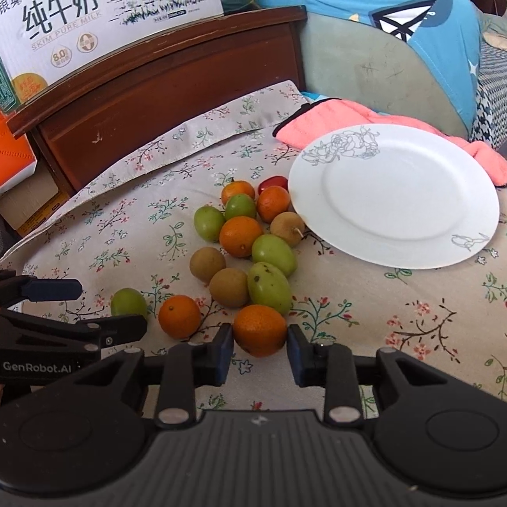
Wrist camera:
[request] Poking the white plate at (395, 196) so it moves away from the image's vertical centre line: right or left side?
A. left
B. right
[reply] A
[request] To keep a napkin apart from the white plate at (395, 196), which side of the photo, left or right, should it be placed on?
A. right
B. left
[reply] B
